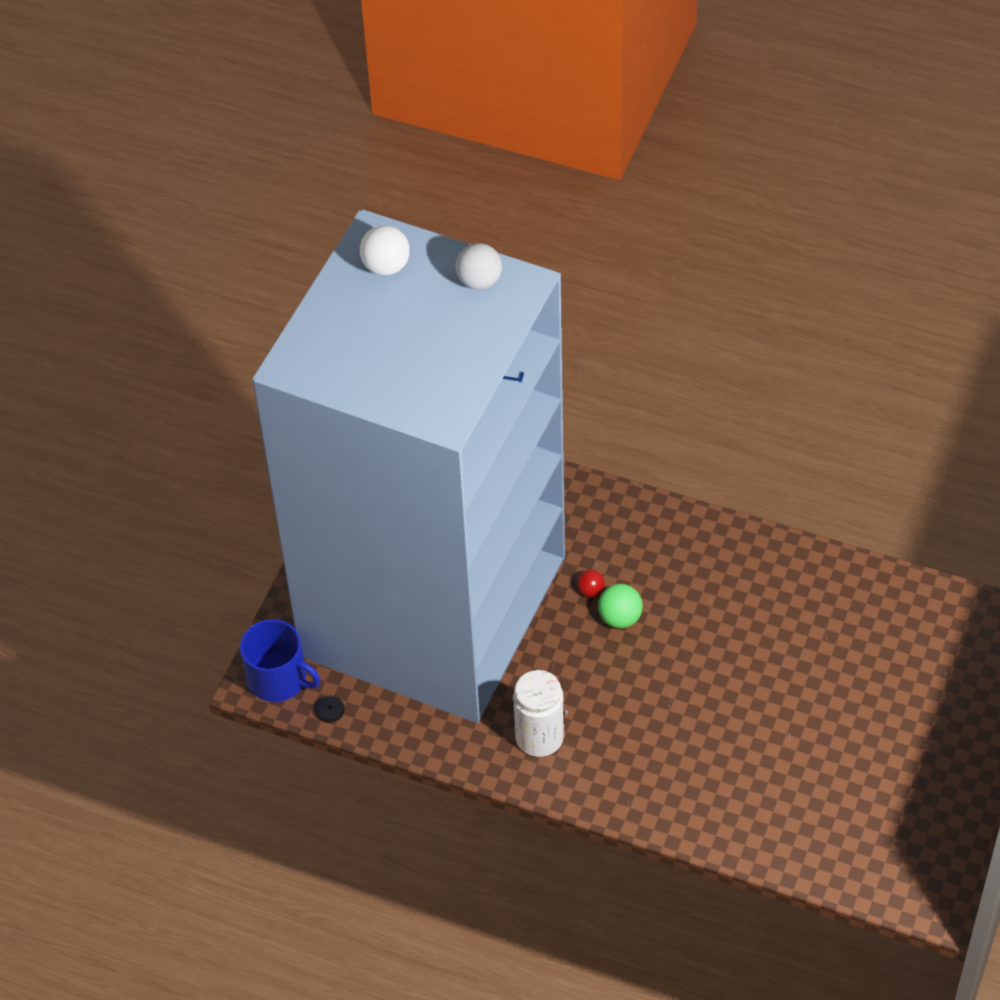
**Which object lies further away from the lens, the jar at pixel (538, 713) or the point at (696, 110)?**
The point at (696, 110) is the farther one.

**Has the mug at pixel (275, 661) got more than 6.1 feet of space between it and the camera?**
Yes.

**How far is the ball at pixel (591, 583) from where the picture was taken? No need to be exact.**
Roughly 13 feet.

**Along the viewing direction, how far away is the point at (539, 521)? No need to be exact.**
13 feet, roughly.

